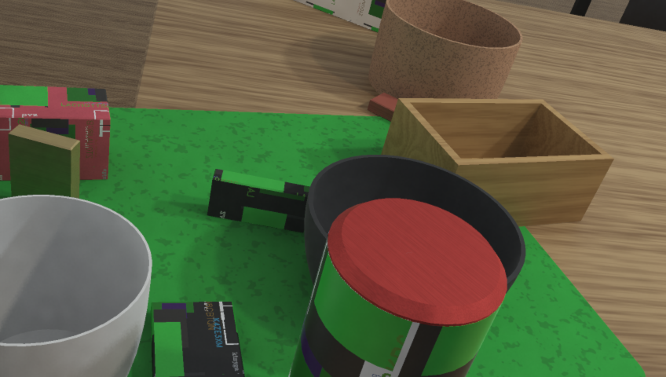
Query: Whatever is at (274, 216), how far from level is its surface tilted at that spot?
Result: 90 deg
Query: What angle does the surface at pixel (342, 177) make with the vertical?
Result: 6 deg
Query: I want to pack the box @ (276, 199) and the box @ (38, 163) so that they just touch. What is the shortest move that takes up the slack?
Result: 0.07 m
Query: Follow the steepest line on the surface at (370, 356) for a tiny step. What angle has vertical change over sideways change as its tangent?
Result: 90 deg
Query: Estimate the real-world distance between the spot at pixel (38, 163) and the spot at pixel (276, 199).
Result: 0.14 m
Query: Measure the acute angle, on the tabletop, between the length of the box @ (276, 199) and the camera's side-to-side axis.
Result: 1 deg
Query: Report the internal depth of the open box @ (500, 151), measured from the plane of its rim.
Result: 0.05 m
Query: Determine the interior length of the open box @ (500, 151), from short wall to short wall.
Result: 0.12 m
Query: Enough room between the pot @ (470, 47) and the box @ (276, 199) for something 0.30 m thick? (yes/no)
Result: no
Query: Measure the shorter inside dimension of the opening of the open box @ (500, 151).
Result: 0.07 m
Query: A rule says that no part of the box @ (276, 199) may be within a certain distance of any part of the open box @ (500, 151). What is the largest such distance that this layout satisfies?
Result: 0.09 m
